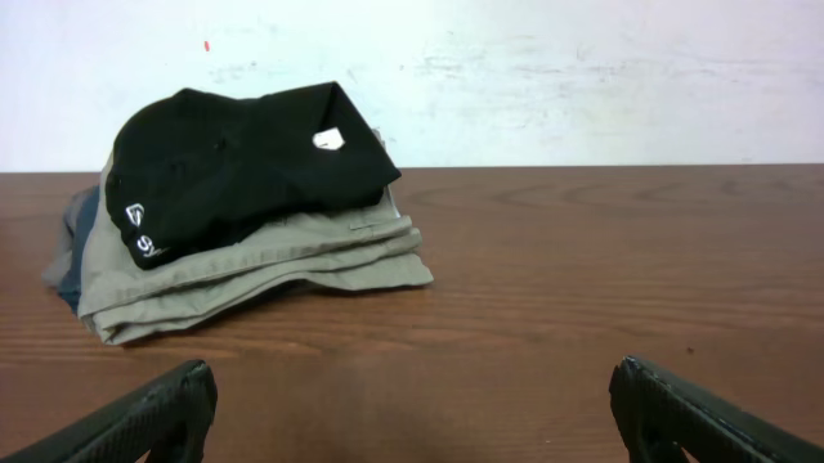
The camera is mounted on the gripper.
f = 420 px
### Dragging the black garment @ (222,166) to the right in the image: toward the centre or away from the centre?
Toward the centre.

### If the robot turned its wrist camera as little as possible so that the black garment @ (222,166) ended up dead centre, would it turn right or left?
Left.

